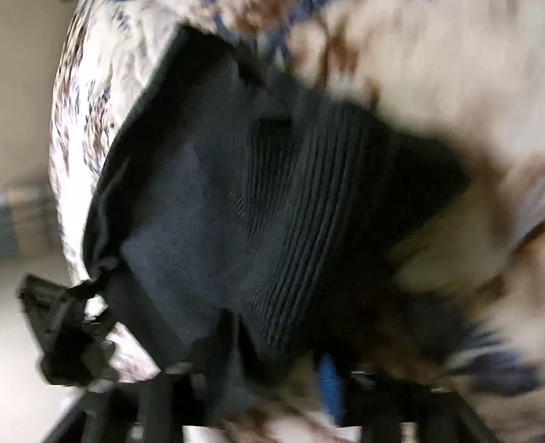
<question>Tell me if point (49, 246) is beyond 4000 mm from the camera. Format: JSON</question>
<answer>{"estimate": false}</answer>
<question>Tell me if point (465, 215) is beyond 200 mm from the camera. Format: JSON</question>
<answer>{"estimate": false}</answer>
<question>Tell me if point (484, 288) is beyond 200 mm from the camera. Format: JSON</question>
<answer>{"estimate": false}</answer>
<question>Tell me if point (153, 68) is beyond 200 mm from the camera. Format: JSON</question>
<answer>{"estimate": true}</answer>
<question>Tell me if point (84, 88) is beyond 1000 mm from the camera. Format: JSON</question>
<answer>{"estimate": false}</answer>
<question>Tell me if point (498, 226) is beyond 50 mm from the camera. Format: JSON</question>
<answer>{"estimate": true}</answer>
